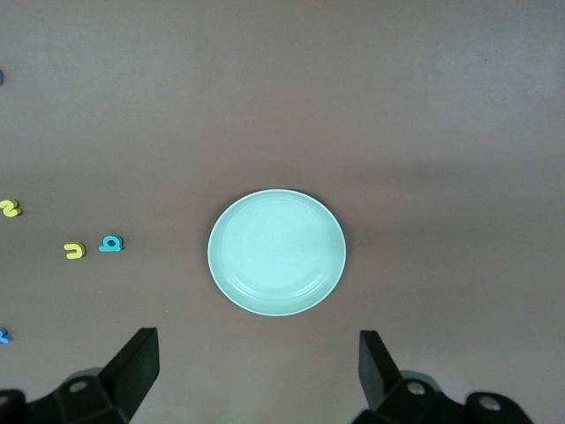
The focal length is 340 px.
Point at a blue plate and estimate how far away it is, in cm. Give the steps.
Pixel: (277, 242)
Edges: (207, 252), (345, 252)
Size in pixels = 345 − 207 = 138 px
True size ≈ 19.8 cm
Depth = focal length × true size ÷ size in pixels = 340 × 19.8 ÷ 138 = 48.8 cm
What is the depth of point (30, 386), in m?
0.580
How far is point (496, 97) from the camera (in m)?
0.455
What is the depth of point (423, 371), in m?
0.583
